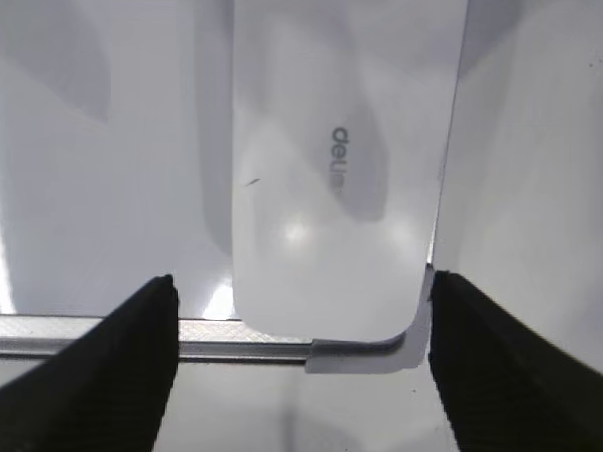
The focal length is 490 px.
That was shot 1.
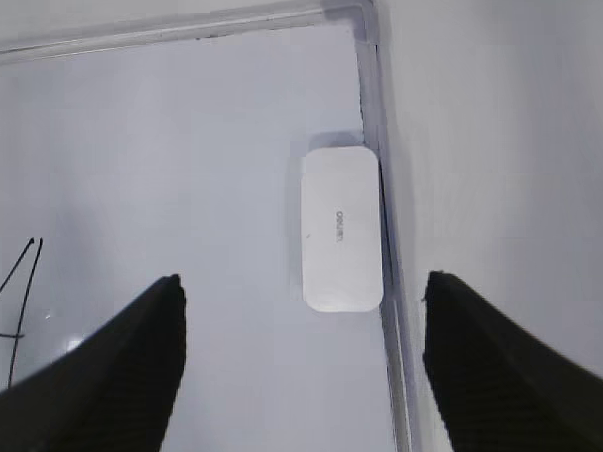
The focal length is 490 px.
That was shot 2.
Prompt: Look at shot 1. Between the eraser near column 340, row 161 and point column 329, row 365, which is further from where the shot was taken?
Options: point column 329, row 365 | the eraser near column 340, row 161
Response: point column 329, row 365

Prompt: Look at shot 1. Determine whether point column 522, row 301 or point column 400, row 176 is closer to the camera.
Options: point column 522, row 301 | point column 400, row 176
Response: point column 400, row 176

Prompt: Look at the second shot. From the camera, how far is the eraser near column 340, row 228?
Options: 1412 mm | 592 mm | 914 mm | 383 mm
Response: 383 mm

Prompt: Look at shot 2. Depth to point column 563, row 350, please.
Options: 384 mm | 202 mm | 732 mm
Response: 384 mm

